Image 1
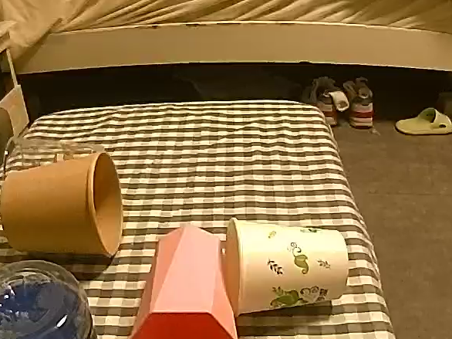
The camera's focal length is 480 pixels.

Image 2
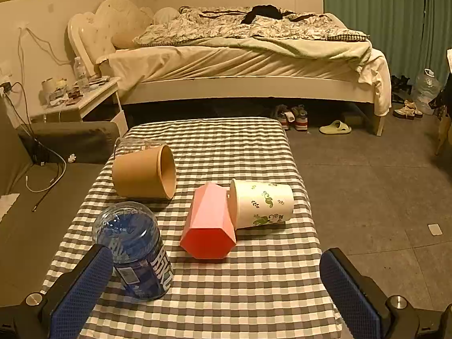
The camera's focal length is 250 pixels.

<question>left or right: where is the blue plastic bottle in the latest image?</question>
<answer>left</answer>
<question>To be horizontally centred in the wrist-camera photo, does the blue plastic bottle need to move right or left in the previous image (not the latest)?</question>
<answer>right</answer>
